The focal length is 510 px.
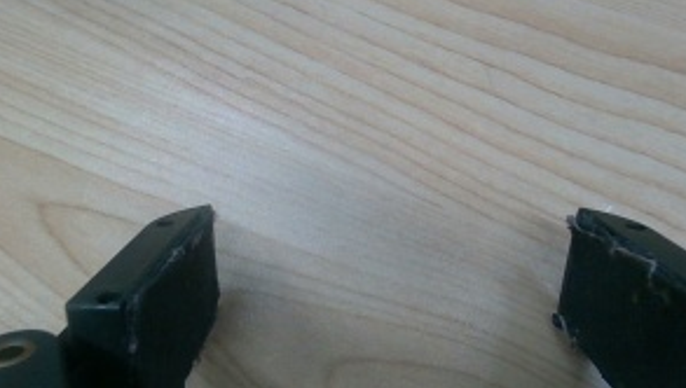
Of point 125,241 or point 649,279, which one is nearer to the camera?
point 649,279

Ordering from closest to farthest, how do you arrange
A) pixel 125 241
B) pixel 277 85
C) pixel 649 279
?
pixel 649 279 < pixel 125 241 < pixel 277 85

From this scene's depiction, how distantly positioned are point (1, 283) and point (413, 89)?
10.7 cm

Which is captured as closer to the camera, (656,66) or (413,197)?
(413,197)

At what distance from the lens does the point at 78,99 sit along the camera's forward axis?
134 millimetres

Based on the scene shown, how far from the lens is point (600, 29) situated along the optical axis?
0.493ft

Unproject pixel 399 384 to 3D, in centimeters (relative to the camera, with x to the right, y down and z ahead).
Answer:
(1.1, 3.7, 9.8)

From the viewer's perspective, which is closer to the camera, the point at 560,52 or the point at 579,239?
the point at 579,239

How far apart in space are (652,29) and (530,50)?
0.038 m

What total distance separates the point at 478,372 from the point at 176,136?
9.0 centimetres

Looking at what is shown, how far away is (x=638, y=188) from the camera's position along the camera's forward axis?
12.2cm

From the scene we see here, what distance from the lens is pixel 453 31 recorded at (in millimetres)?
148

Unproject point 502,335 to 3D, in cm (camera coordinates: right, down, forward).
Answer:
(3.3, 2.9, 10.3)

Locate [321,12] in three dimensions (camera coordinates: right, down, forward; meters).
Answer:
(-0.006, -0.053, 0.152)

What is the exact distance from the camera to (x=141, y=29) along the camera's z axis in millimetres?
148

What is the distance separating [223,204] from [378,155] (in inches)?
1.53

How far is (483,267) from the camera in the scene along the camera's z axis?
0.364ft

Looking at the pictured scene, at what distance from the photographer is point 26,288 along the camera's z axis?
107 millimetres

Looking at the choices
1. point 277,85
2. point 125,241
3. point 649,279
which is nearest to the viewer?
point 649,279

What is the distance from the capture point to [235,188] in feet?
0.395

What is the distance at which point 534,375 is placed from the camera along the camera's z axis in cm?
9.9

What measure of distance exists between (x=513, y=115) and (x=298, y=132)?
2.19 inches

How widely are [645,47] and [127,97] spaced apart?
0.473ft
